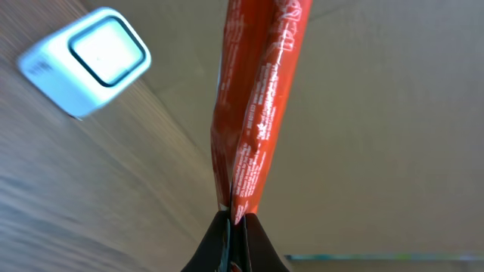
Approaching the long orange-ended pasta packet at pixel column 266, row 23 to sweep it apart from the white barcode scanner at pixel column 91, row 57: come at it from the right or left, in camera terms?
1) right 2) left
2
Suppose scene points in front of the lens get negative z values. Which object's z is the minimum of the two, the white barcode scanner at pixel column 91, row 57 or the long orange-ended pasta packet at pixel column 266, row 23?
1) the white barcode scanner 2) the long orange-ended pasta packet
1
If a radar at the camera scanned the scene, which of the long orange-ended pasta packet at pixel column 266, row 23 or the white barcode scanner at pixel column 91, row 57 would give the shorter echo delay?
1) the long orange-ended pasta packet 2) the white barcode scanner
1
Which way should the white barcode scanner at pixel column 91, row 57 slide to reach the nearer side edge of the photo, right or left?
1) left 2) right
1
